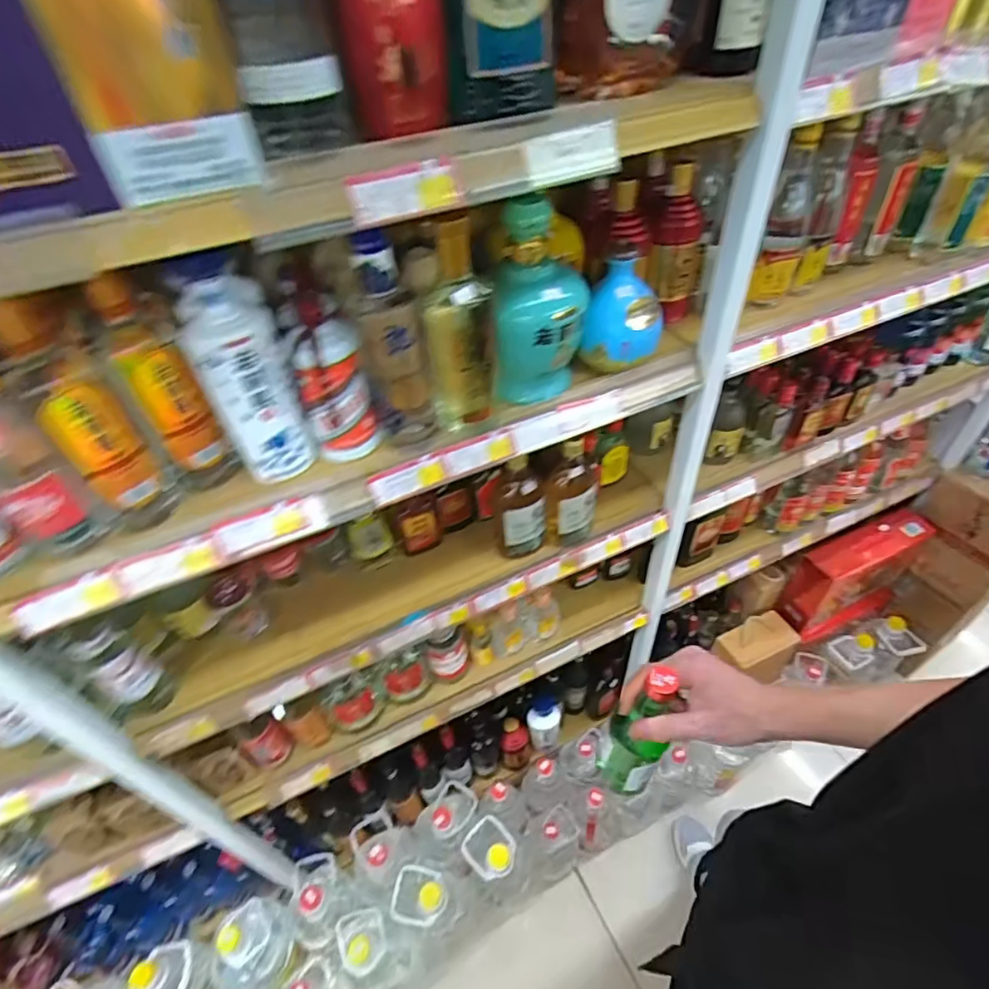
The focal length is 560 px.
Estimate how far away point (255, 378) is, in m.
0.547
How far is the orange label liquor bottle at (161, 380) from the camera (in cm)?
57.9
